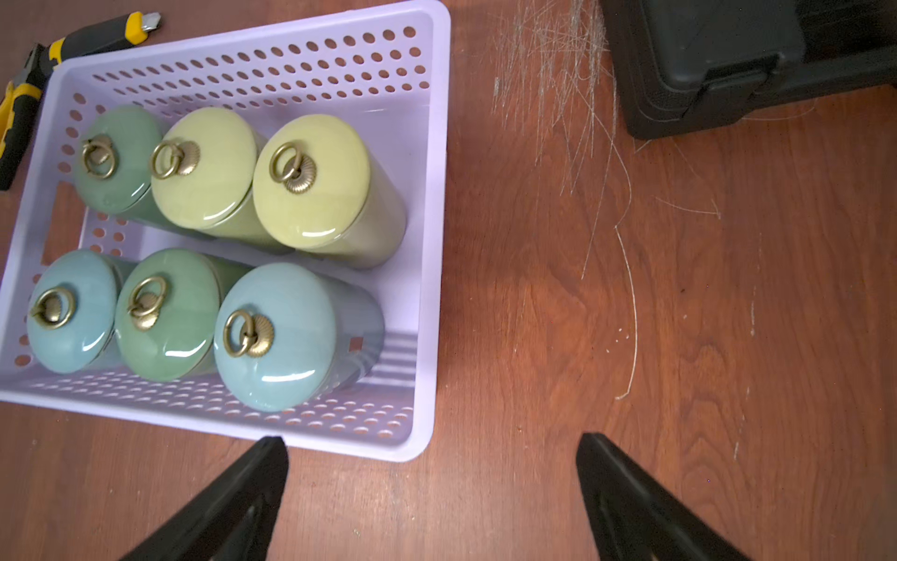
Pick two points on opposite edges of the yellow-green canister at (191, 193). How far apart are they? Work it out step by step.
Real size ≈ 6.8 cm
Edges: (155, 202), (252, 178)
Size in pixels = sqrt((252 - 155)^2 + (202 - 178)^2) = 100 px
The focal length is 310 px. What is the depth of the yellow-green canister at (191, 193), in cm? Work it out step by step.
Depth = focal length * real size / size in pixels = 310 * 6.8 / 100 = 21.1 cm
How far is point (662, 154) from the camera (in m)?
0.226
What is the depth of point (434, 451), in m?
0.233
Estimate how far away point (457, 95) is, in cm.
26.6
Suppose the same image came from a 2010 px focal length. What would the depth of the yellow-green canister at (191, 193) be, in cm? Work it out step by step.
Depth = focal length * real size / size in pixels = 2010 * 6.8 / 100 = 136.7 cm
